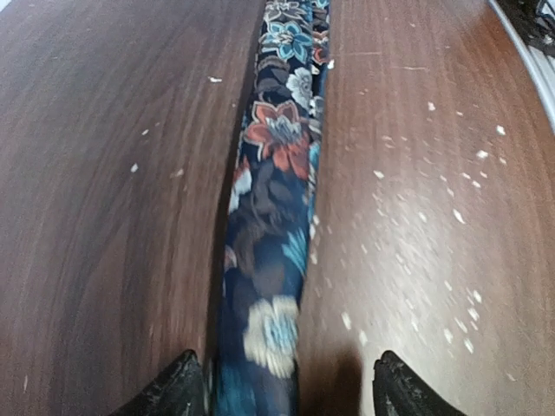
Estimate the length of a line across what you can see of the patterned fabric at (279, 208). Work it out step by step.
Real span: about 3.2 cm
Edge pixels: (230, 204), (313, 211)
Span in the image = sqrt((313 - 230)^2 + (211 - 204)^2) = 83 px
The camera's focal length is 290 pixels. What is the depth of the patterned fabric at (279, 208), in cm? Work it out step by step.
Depth = focal length * real span / span in the image = 290 * 3.2 / 83 = 11.2 cm
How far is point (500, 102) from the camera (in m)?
0.155
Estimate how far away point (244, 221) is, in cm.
10.4
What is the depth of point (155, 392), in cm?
6.4
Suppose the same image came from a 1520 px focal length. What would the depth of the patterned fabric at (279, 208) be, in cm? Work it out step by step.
Depth = focal length * real span / span in the image = 1520 * 3.2 / 83 = 58.6 cm
